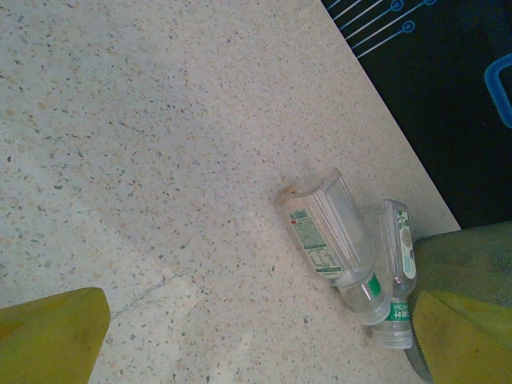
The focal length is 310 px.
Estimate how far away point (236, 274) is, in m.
0.261
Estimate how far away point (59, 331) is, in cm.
7.2
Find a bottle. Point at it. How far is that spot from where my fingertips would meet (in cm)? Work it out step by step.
Where the fingertips would meet: at (260, 305), depth ≈ 9.3 cm
Bottle: at (317, 208), depth ≈ 27.6 cm
Forward = object depth - fingertip depth = 27.6 - 9.3 = 18.3 cm
Right of the fingertips ≈ 5.3 cm
Down from the fingertips ≈ -1.9 cm
Total distance = sqrt(forward^2 + right^2 + down^2) = sqrt(18.3^2 + 5.3^2 + (-1.9)^2) = 19.1 cm
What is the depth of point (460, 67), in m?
0.476
